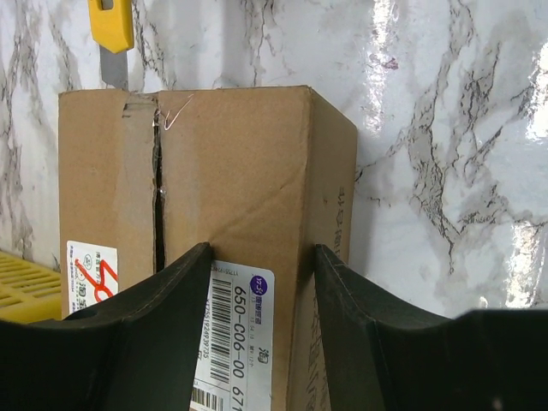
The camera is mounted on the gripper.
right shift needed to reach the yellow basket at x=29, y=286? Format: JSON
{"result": false}

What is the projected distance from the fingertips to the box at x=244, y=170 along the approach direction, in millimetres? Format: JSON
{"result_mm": 17}

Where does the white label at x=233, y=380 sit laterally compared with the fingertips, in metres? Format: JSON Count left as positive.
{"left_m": 0.012}

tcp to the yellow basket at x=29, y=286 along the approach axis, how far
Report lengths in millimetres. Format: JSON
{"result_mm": 49}

